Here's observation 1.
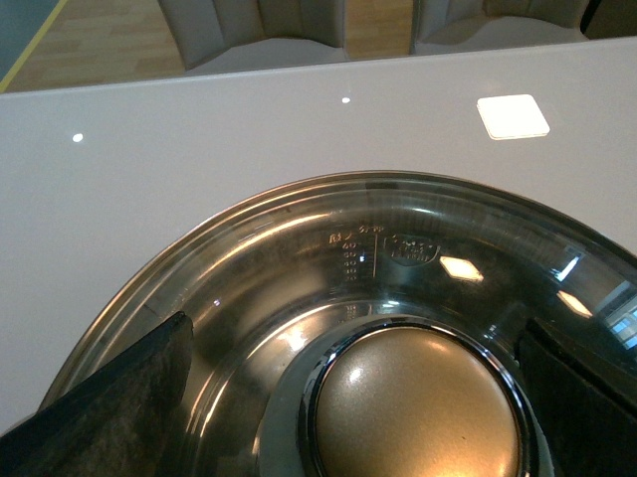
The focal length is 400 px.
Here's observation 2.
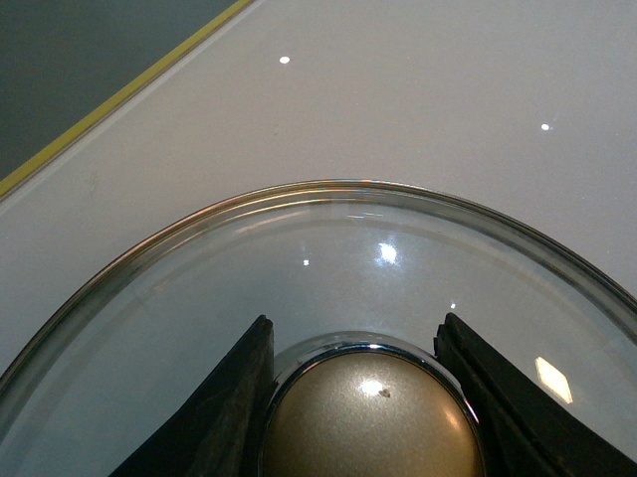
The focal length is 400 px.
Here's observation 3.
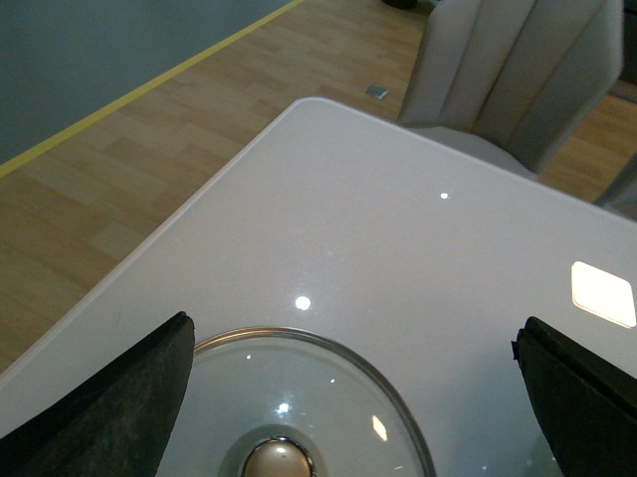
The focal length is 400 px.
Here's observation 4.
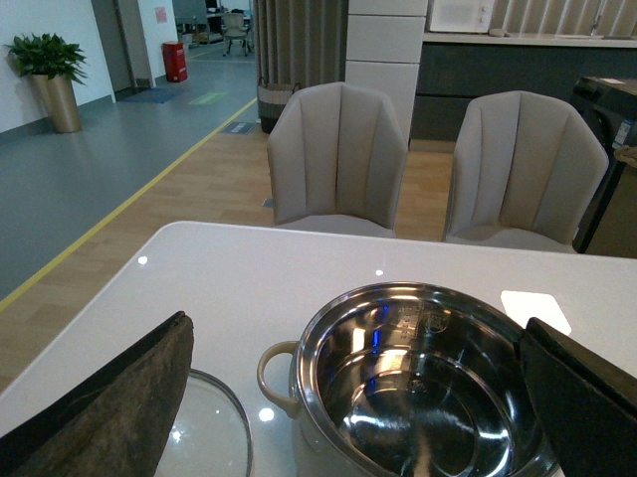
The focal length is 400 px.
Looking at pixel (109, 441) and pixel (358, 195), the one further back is pixel (358, 195).
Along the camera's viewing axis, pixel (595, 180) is 128 cm out.
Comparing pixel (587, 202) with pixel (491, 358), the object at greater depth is pixel (587, 202).
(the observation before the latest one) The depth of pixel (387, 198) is 52 cm.
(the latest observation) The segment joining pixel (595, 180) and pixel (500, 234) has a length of 34 cm.
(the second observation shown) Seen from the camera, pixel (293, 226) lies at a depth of 19 cm.
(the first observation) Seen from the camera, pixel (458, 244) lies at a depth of 19 cm.
